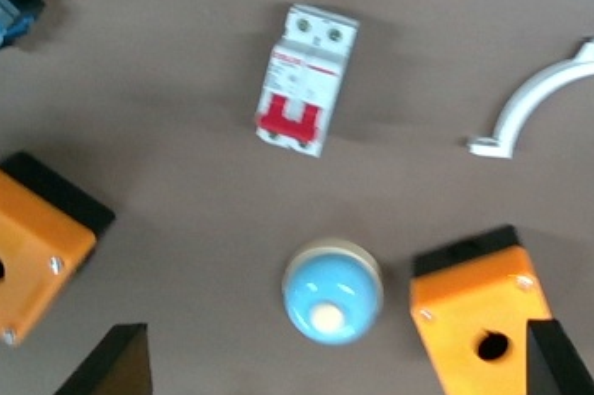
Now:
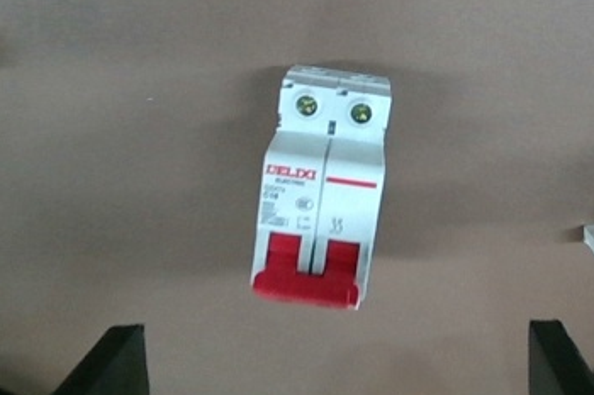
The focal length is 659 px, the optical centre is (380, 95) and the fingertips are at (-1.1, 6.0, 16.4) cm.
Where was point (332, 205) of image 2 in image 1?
[309, 82]
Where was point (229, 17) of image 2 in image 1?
out of view
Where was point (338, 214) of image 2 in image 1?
[312, 88]
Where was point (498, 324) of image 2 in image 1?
[407, 195]
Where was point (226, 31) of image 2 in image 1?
out of view
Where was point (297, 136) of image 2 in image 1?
[294, 42]
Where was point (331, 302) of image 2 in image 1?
[300, 137]
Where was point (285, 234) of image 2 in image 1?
[279, 95]
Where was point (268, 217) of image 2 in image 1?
[271, 83]
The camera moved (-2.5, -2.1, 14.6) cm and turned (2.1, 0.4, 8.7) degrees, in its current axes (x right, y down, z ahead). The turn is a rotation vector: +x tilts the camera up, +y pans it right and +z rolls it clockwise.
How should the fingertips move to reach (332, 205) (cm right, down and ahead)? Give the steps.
Match in image 1: (309, 82)
Lens distortion: small
With the camera's turn undone = (309, 82) rotated by (-2.1, -0.4, -8.7) degrees = (305, 117)
Shift in y = 117 - 205 = -88 px
Pixels from centre = 117 - 95 = 22 px
Depth = (focal length × move down - pixels from centre × move ahead) / shift = (659 × (-2.1) - 22 × 14.6) / (-88) = (-1383.9 - 321.2) / (-88) = -1705.1 / (-88) = 19.4 cm
Right of the camera = (x - centre x) × depth / focal length = (332 - 380) × 19.4 / 659 = -1.4 cm
Down from the camera = (y - centre y) × depth / focal length = (205 - 95) × 19.4 / 659 = 3.2 cm
Offset = (right, down, depth) - fingertips = (-1.4, 3.2, 19.4) - (-1.1, 6.0, 16.4) = (-0.3, -2.8, 3.0) cm
If I closed now, would that point be between the fingertips? no
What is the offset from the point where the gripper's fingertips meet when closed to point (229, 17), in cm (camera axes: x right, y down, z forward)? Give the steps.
Match in image 1: out of view, so can't triangulate
Depth by eye ≈ 24.9 cm
Right of the camera = (x - centre x) × depth / focal length = (229 - 380) × 24.9 / 659 = -5.7 cm
Down from the camera = (y - centre y) × depth / focal length = (17 - 95) × 24.9 / 659 = -2.9 cm
Offset = (right, down, depth) - fingertips = (-5.7, -2.9, 24.9) - (-1.1, 6.0, 16.4) = (-4.6, -8.9, 8.5) cm
If I closed now, would that point be between the fingertips? no
